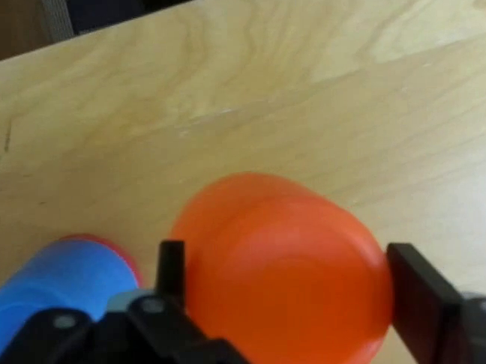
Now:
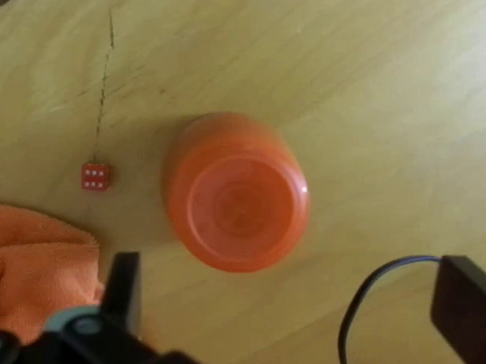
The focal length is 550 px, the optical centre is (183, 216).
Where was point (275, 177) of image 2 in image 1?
hidden
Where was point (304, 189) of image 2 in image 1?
hidden
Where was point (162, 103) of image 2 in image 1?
[39, 213]
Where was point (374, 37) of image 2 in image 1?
hidden
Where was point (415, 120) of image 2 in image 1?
hidden
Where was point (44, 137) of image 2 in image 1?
out of view
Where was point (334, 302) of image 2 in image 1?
out of view
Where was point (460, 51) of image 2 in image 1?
hidden
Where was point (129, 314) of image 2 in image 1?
on the gripper
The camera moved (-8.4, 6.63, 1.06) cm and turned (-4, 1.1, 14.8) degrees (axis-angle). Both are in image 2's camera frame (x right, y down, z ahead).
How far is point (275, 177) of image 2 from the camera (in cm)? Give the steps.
Same point in image 1: hidden, so can't triangulate
Depth by eye ~ 23.9 cm
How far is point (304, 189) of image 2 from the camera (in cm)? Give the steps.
Same point in image 1: hidden, so can't triangulate
Depth by eye ~ 24.6 cm
